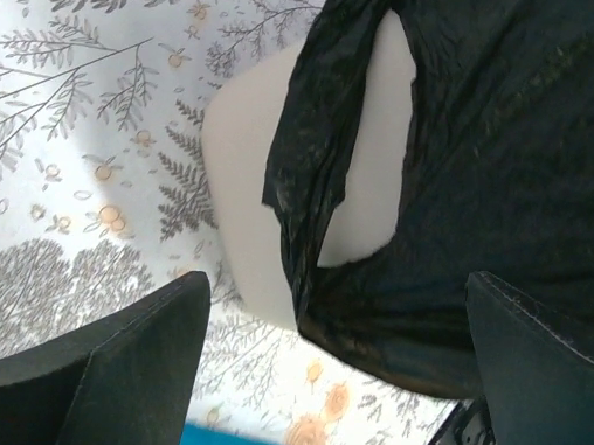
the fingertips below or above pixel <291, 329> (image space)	above
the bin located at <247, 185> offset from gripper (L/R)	56 millimeters left
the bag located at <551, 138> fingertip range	77 millimeters
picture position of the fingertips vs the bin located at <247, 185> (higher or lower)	lower
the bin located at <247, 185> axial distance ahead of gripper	119 millimeters
